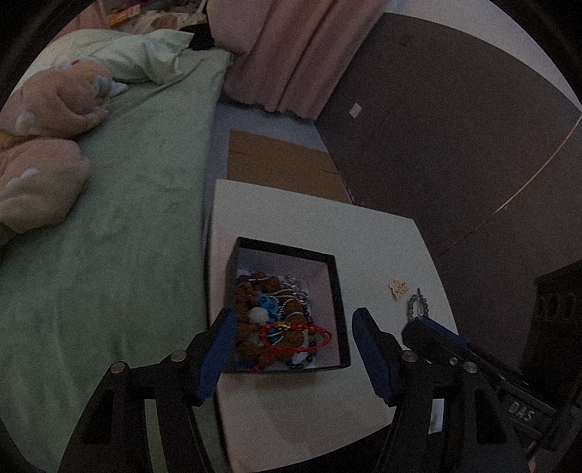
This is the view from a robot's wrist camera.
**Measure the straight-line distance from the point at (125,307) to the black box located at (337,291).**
21.4 cm

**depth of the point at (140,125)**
30.2 cm

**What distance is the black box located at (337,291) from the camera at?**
22.0 cm

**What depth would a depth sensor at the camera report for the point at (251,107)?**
142.3 cm

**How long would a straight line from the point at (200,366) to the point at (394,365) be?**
7.1 cm

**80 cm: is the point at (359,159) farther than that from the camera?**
yes

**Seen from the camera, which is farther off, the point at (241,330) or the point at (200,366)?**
the point at (241,330)

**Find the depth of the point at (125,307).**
16.9 cm

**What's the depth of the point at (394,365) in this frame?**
6.9 cm

